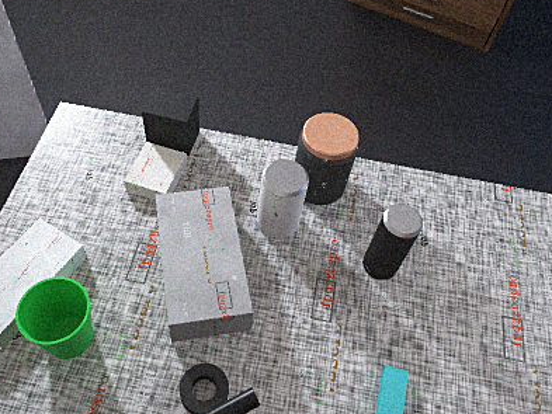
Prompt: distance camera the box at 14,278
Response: 75.2 cm

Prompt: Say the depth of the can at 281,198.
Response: 76.8 cm

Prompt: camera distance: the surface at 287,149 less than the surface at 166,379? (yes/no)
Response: no

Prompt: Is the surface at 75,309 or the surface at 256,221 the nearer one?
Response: the surface at 75,309

